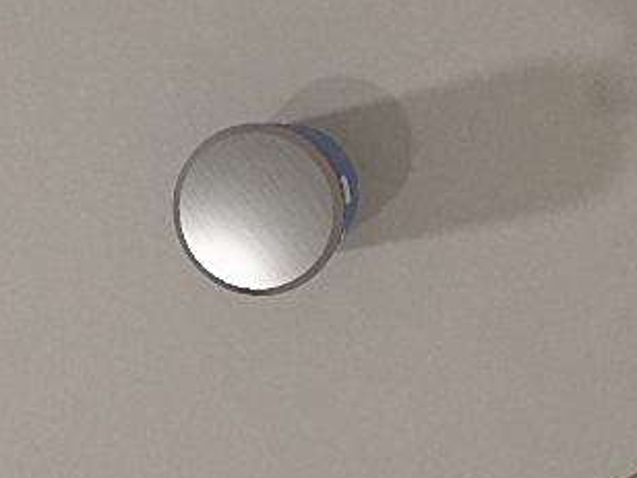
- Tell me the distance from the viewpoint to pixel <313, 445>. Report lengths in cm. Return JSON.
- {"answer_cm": 48.7}
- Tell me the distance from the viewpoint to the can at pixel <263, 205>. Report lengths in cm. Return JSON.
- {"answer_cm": 36.0}
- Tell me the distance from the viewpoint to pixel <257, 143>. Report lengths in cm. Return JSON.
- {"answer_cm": 35.7}
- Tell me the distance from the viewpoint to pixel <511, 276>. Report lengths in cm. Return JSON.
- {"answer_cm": 46.2}
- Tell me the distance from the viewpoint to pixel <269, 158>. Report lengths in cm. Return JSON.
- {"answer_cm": 35.8}
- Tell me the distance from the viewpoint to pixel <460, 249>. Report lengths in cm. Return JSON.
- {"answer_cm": 46.3}
